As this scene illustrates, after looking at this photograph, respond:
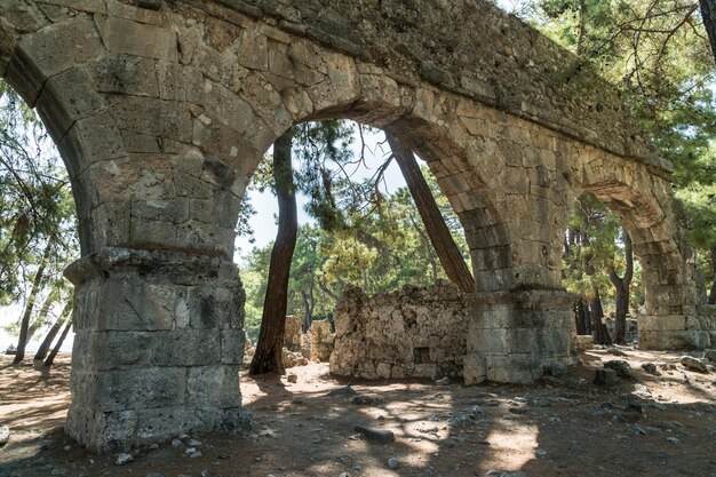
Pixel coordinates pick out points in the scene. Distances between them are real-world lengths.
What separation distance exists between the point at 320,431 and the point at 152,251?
6.29ft

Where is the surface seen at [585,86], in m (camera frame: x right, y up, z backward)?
(3.46, 2.32, -8.32)

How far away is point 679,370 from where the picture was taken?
7.59 meters

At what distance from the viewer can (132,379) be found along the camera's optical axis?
3592mm

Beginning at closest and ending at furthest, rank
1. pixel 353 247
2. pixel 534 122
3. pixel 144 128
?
pixel 144 128 < pixel 534 122 < pixel 353 247

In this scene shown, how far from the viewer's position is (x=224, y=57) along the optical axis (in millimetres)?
4598

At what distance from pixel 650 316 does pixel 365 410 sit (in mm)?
7132

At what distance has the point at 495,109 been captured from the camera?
6.92 m

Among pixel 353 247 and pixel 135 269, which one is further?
pixel 353 247

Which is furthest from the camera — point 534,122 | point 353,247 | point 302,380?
point 353,247

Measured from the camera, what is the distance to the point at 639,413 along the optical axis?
191 inches

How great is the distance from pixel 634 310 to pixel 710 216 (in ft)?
54.8

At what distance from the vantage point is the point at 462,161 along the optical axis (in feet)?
21.4

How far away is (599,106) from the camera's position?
873cm

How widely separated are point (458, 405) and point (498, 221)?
2.41 metres

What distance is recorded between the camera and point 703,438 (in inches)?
167

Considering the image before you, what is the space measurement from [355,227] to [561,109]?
12.4ft

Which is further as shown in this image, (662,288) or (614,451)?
(662,288)

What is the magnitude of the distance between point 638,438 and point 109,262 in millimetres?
4103

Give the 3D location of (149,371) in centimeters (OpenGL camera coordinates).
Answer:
(-140, -89, -366)

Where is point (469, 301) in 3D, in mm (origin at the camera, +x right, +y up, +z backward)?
(1420, -801, -6949)

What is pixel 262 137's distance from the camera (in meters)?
4.71
